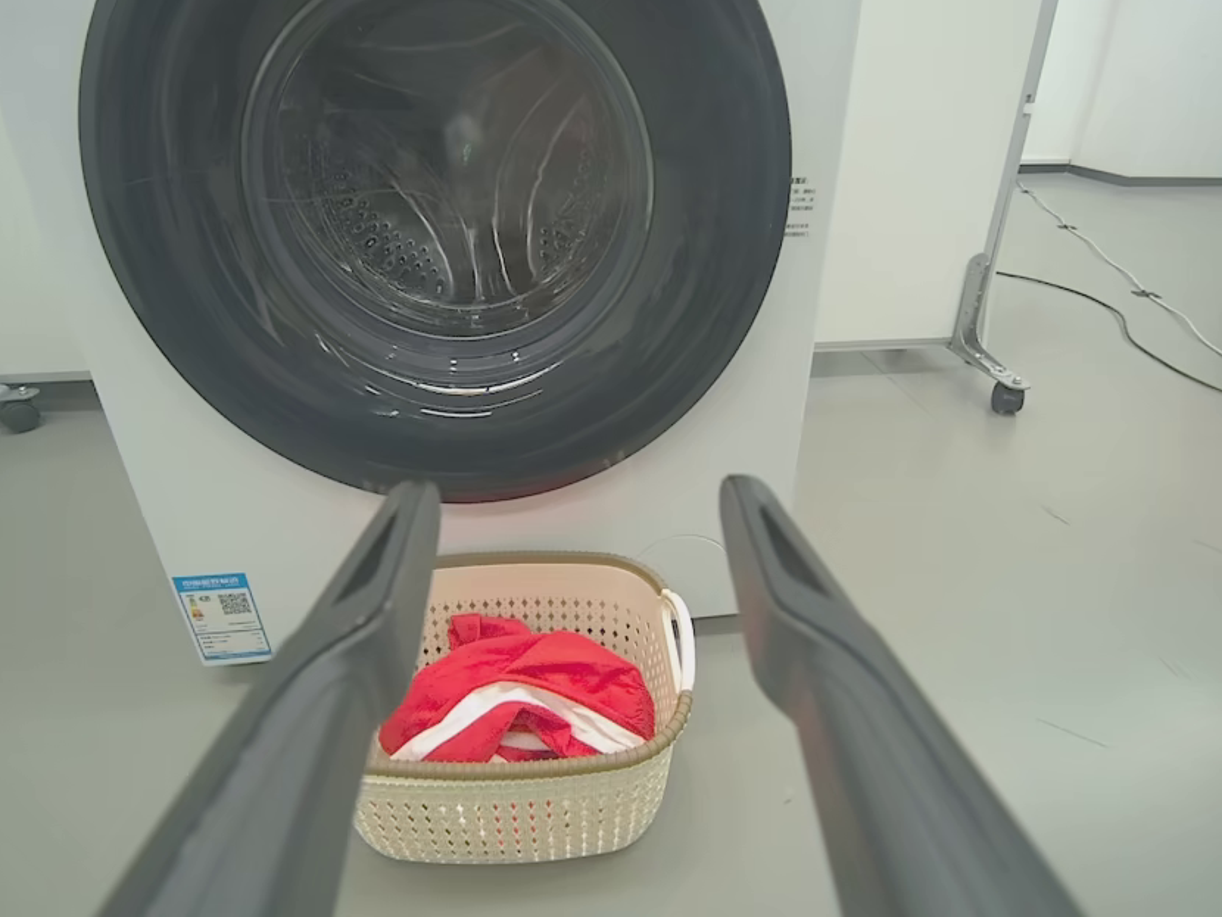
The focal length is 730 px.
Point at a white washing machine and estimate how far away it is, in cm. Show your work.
Position in the image: (424, 94)
Edge pixels: (56, 260), (822, 260)
Apparent span = 822 - 56 = 766 px
Real span ~ 54.3 cm
Depth = focal length * real span / apparent span = 730 * 54.3 / 766 = 51.7 cm
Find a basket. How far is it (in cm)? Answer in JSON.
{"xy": [569, 808], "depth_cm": 45.4}
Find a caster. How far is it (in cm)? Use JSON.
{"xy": [18, 414], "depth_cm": 114.3}
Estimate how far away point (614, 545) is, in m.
0.641
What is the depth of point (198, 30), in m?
0.425
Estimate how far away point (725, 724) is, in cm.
62.0
